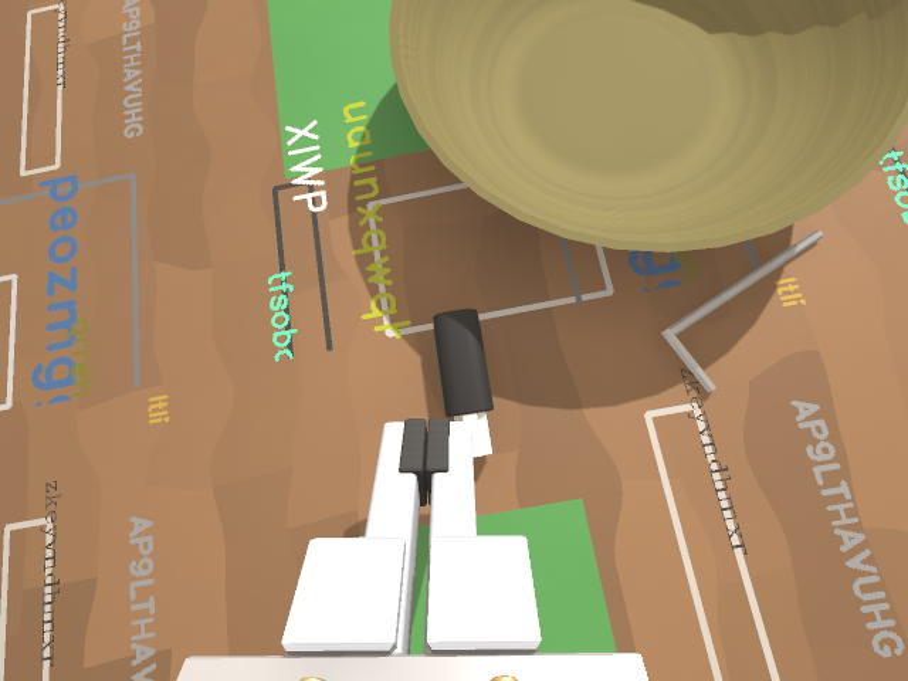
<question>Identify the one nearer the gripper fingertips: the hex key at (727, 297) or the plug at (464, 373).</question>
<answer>The plug</answer>
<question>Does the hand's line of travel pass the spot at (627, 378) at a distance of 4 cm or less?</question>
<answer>No</answer>
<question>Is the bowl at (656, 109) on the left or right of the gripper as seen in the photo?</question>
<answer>Right</answer>
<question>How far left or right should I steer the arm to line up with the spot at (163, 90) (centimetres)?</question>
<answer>Left 13.1 cm</answer>
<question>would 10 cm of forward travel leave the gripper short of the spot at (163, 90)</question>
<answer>Yes</answer>
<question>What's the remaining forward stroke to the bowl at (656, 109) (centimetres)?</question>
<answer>About 10.9 cm</answer>
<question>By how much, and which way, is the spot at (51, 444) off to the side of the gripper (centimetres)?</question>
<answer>Left 15.6 cm</answer>
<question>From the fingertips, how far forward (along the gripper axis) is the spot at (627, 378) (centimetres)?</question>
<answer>About 2.9 cm</answer>
